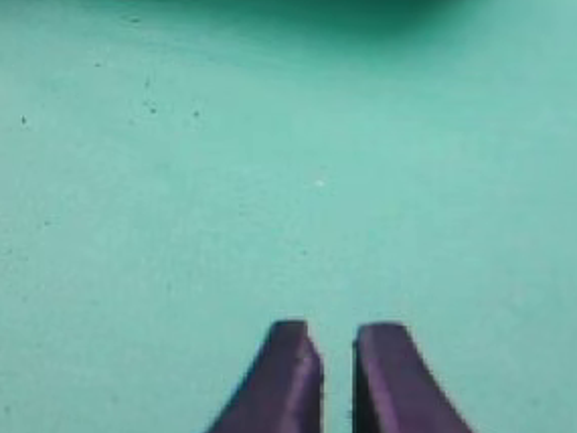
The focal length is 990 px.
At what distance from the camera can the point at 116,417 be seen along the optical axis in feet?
0.884

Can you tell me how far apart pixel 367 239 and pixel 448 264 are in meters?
0.027

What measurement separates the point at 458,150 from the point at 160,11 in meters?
0.138

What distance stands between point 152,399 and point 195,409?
0.038ft

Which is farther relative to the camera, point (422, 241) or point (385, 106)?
point (385, 106)

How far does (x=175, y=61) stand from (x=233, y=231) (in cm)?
9.3

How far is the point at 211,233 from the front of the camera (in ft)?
1.045

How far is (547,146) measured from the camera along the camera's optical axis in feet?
1.200

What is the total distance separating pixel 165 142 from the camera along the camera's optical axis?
34.8 cm

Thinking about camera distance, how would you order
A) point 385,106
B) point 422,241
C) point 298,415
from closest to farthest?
point 298,415
point 422,241
point 385,106

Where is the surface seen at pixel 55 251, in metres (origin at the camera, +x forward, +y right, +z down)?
(0.308, -0.070, 0.010)

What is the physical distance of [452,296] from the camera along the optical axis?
30.9 cm

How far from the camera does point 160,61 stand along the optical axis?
0.381 metres

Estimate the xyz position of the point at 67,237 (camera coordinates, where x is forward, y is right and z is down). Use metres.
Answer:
(0.313, -0.068, 0.006)

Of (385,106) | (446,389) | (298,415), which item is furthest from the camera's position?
(385,106)

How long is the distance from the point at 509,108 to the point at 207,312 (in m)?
0.155

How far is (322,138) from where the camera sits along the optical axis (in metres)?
0.357

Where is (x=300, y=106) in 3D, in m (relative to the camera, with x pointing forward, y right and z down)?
(0.370, 0.004, -0.041)

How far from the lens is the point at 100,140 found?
0.346 metres

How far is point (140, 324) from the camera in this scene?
0.291 m

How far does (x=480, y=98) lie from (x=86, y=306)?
17.5 cm
